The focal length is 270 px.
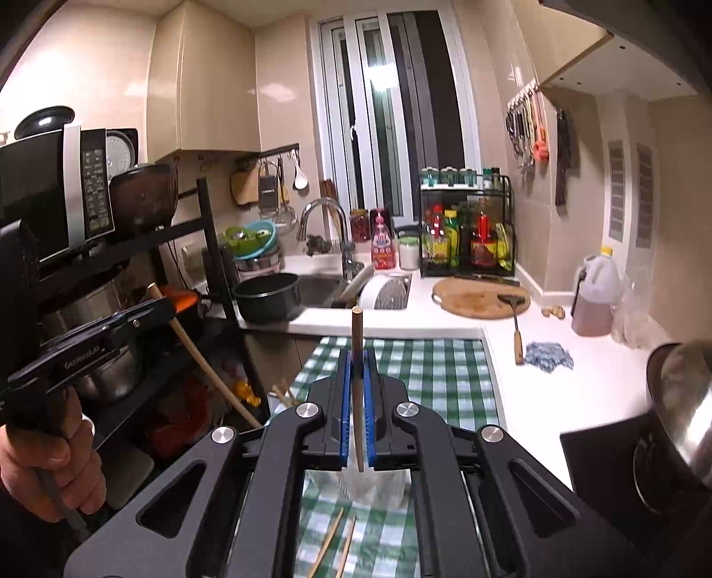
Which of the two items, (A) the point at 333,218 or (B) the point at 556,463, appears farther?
(A) the point at 333,218

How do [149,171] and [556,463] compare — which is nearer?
[556,463]

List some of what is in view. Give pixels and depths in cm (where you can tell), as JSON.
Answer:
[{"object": "round wooden cutting board", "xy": [476, 298], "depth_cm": 83.6}, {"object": "white countertop", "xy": [525, 383], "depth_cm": 47.2}, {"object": "green-and-white checked tablecloth", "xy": [436, 374], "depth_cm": 62.8}, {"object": "lighter tan wooden chopstick", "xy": [357, 391]}]

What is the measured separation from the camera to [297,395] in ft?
2.011

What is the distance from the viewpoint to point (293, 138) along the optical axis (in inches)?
46.77

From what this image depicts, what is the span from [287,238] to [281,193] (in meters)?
0.244

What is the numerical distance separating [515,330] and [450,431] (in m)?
0.675

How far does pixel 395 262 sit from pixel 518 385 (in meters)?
0.873

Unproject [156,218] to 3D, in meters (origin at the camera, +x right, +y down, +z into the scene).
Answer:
(-0.574, -0.210, 0.614)

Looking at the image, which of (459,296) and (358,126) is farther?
(358,126)

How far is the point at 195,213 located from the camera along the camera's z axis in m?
1.083

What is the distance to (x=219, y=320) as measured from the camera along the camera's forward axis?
0.911 metres

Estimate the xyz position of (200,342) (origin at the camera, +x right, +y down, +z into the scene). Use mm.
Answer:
(-509, 168, 778)

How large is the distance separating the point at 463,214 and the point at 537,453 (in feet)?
3.192

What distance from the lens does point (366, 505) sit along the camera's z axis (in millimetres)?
336

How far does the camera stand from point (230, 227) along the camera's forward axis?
1.259 meters

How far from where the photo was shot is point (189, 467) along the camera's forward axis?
5.1cm

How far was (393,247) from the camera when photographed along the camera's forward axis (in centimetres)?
123.1
